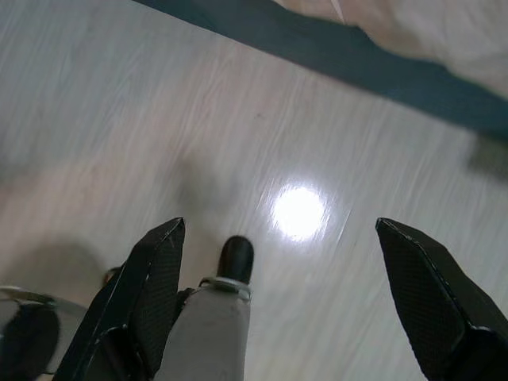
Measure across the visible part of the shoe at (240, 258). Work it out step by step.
Real size ≈ 6.3 cm
Endpoints: (221, 255), (252, 261)
Size in the image = sqrt((252 - 221)^2 + (261 - 255)^2) = 32 px
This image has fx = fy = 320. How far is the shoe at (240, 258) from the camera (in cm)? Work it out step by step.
Depth = focal length * real size / size in the image = 320 * 6.3 / 32 = 63.0 cm
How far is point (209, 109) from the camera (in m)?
0.666
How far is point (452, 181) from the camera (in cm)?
64.6
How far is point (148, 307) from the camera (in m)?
0.076
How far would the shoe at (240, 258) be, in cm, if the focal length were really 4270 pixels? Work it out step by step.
Depth = focal length * real size / size in the image = 4270 * 6.3 / 32 = 840.7 cm
